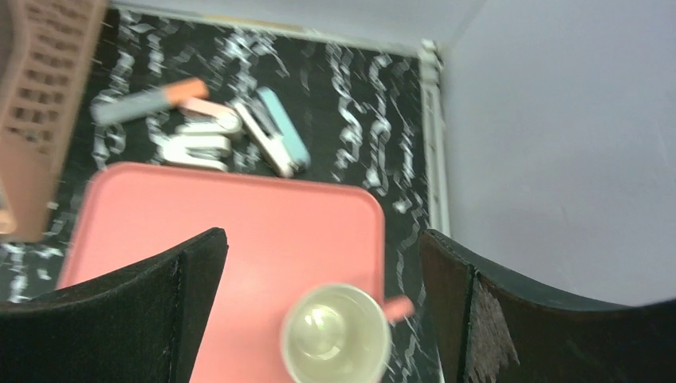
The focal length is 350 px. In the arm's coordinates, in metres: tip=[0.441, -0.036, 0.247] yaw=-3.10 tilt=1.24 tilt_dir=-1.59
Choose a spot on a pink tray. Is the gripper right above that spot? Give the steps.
Pink tray: at (304, 227)
Spot straight below the gripper: (290, 288)
Error right in the picture ≈ 0.013 m
Error up in the picture ≈ 0.066 m
Picture right, in the arm's axes = (cos(yaw), sin(yaw)) = (cos(-3.10), sin(-3.10)) = (-0.999, -0.042)
Picture up, in the arm's axes = (-sin(yaw), cos(yaw)) = (0.042, -0.999)
Move = error right * picture right + error up * picture up = 0.013 * (-0.999, -0.042) + 0.066 * (0.042, -0.999) = (-0.010, -0.066) m
New position = tip + move = (0.441, -0.036) + (-0.010, -0.066) = (0.431, -0.102) m
Distance to move = sqrt((-0.010)^2 + (-0.066)^2) = 0.067 m
Lined up (within 0.02 m)? 0.067 >= 0.02, so no
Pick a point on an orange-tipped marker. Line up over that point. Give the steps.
Orange-tipped marker: at (139, 104)
Spot straight below the gripper: (290, 288)
Error right in the picture ≈ -0.175 m
Error up in the picture ≈ 0.193 m
Picture right, in the arm's axes = (cos(yaw), sin(yaw)) = (cos(-3.10), sin(-3.10)) = (-0.999, -0.042)
Picture up, in the arm's axes = (-sin(yaw), cos(yaw)) = (0.042, -0.999)
Move = error right * picture right + error up * picture up = -0.175 * (-0.999, -0.042) + 0.193 * (0.042, -0.999) = (0.183, -0.185) m
New position = tip + move = (0.441, -0.036) + (0.183, -0.185) = (0.624, -0.221) m
Distance to move = sqrt(0.183^2 + (-0.185)^2) = 0.260 m
Already lined up (within 0.02 m)? 0.260 >= 0.02, so no
